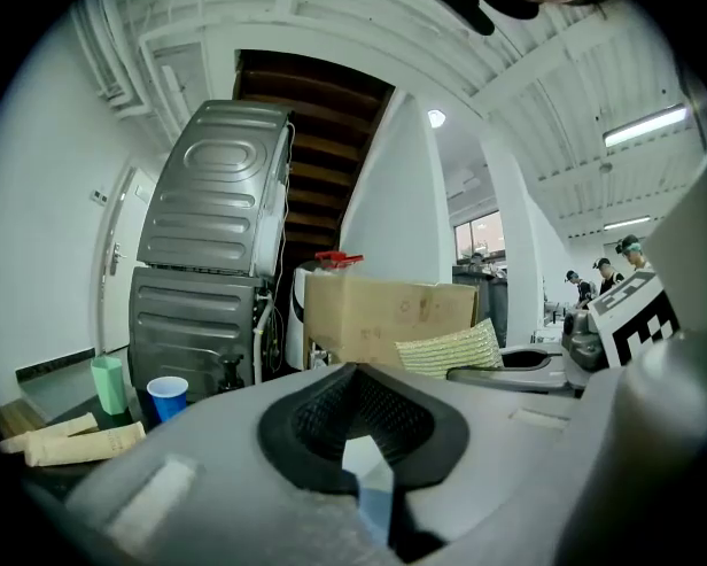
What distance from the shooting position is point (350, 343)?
38.6 cm

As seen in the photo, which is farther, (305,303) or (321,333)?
(305,303)

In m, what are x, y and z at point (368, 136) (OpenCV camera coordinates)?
(0.140, -1.339, 1.282)

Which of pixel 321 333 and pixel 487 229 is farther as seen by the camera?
pixel 487 229

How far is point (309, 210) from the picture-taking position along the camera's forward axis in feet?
6.315

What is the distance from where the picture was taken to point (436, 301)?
0.475 meters

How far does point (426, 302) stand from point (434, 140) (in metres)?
1.137

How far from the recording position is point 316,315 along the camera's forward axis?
1.795 ft

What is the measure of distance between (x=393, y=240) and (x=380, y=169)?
78.3 cm

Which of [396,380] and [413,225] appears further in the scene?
[413,225]

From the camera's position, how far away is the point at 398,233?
44.68 inches

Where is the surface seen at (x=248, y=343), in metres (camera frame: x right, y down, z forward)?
(-0.357, 0.209, 0.522)

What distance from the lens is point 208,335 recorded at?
1.541 feet

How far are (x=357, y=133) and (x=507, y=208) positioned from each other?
1.464 metres

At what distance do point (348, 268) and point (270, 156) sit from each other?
22.22 inches

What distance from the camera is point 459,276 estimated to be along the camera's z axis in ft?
3.343

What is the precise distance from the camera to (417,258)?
954 millimetres
